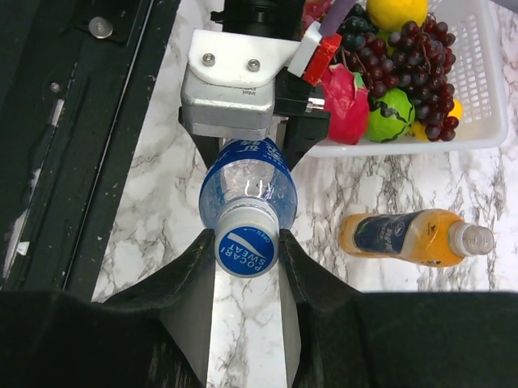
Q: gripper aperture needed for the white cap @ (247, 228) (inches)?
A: 1.1 in
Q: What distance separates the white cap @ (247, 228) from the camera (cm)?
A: 13.3 cm
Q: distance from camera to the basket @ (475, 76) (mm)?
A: 492 mm
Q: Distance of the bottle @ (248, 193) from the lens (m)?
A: 0.164 m
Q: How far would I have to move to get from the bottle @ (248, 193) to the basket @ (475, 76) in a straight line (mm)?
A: 509 mm
